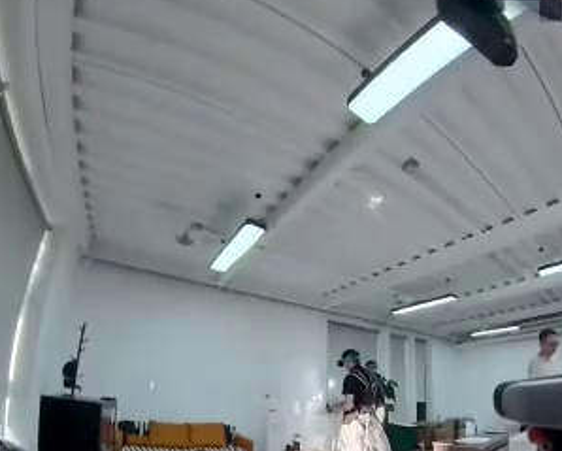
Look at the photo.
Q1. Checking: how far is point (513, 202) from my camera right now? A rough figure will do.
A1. 239 centimeters, roughly.

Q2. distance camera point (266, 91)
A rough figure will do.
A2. That's 190 centimeters.

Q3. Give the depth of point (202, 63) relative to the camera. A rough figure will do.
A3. Around 175 centimeters.

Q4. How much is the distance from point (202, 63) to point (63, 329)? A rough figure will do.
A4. About 357 centimeters, straight-line.

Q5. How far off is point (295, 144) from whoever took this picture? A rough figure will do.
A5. Its depth is about 227 centimeters.

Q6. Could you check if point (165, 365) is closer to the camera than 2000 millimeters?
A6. no

